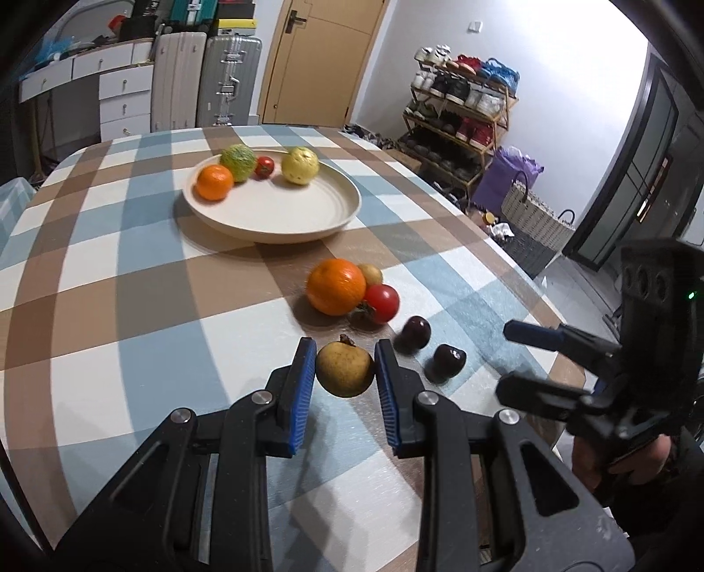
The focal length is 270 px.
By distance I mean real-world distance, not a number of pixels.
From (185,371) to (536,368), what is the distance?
0.314 m

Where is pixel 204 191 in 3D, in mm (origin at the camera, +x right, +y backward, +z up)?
(-146, -247, 88)

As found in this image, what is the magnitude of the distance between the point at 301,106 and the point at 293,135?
2.044 metres

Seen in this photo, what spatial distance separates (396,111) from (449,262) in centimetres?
226.7

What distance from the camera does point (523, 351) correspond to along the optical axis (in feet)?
0.765

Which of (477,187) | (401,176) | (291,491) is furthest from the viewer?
(477,187)

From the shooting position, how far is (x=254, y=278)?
21.0 cm

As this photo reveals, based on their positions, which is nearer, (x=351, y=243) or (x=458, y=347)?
(x=458, y=347)

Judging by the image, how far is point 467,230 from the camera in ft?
1.302

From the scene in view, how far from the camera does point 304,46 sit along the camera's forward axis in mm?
1642

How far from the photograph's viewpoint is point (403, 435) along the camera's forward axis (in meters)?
0.066

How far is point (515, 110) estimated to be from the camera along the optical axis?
4.049 ft

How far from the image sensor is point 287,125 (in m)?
2.178

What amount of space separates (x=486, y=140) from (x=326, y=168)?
4.667 ft

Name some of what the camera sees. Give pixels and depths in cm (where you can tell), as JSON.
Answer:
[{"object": "small yellow-brown fruit", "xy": [346, 371], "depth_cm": 10.8}, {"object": "checked tabletop", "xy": [110, 308]}, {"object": "cream plate", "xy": [273, 218], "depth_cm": 27.0}]

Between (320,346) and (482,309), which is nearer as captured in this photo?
(320,346)

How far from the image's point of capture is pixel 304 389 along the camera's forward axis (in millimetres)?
88

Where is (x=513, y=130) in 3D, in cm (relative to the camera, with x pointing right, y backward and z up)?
(108.2, -130.1, 92.8)
